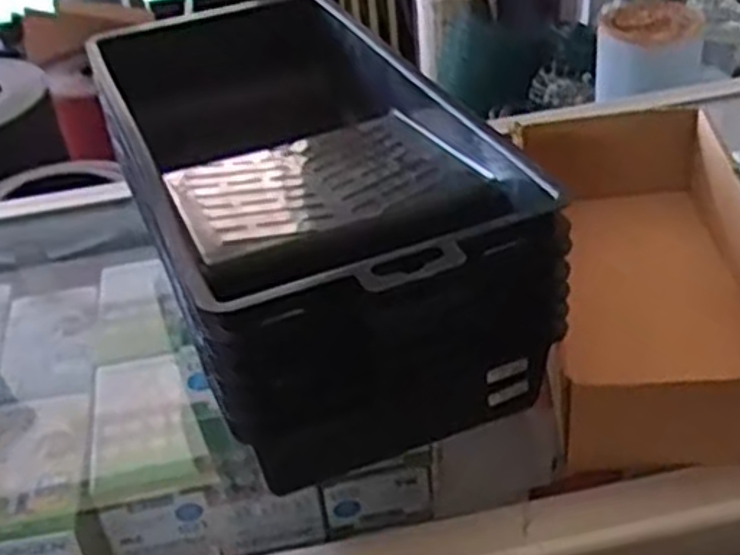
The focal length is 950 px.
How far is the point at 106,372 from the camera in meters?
0.616

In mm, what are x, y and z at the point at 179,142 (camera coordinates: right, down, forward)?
(-121, -86, 613)

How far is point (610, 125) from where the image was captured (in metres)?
0.587

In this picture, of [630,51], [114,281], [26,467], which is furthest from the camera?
[630,51]

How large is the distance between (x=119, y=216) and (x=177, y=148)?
0.531ft

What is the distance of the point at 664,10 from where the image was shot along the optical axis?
40.29 inches

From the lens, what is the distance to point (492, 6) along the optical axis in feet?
5.046

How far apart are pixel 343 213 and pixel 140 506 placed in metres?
0.227

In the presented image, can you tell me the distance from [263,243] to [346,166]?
2.95 inches

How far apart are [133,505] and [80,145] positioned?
66.5cm

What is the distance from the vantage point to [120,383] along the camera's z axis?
23.75 inches

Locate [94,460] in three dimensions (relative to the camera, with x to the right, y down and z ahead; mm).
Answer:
(-161, 107, 551)

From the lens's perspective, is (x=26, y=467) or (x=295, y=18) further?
(x=295, y=18)

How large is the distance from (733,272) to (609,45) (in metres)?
0.555

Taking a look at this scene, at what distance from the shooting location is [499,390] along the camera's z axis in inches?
16.56

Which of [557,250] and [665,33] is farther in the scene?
[665,33]

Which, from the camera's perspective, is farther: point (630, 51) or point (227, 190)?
point (630, 51)

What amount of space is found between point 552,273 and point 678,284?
0.161 m

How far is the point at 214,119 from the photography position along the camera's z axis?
2.053 ft

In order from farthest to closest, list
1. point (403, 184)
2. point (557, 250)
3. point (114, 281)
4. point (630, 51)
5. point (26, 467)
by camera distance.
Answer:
1. point (630, 51)
2. point (114, 281)
3. point (26, 467)
4. point (403, 184)
5. point (557, 250)

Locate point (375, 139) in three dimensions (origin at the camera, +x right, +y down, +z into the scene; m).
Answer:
(0.003, -0.071, 0.492)

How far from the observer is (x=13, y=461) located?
21.82 inches

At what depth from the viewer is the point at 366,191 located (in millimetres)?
438
